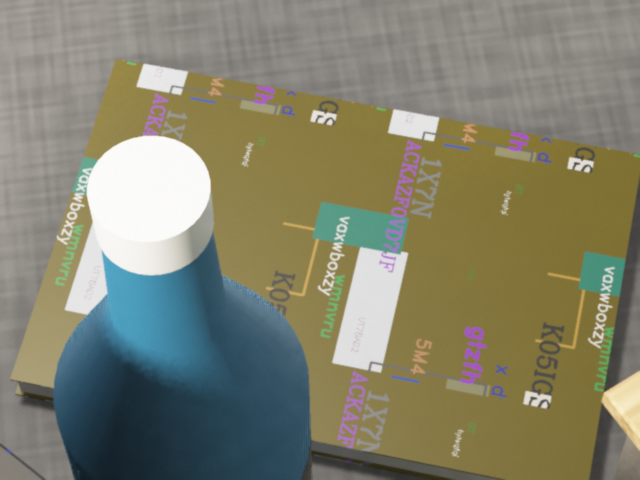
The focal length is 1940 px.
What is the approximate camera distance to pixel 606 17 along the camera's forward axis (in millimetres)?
865

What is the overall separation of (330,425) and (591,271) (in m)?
0.126

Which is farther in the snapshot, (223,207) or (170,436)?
(223,207)

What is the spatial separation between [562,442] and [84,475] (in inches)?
9.61

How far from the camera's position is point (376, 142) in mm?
817

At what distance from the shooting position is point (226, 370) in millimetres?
533

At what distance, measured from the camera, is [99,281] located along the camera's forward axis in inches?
30.92

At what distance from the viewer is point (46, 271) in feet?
2.585

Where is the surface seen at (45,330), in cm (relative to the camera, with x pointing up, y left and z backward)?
(-3.6, 11.0, -77.5)

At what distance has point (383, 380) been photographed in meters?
0.763

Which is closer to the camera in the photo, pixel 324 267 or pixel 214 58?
pixel 324 267

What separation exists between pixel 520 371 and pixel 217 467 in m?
0.241

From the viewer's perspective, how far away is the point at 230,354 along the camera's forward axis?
1.745 feet

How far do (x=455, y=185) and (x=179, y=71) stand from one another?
0.428ft

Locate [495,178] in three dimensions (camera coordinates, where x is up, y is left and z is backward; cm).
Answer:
(2.6, -7.3, -80.8)

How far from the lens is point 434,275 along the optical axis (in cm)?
78.6

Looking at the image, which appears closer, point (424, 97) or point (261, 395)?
point (261, 395)

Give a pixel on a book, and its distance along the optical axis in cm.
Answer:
(387, 268), 78.7 cm
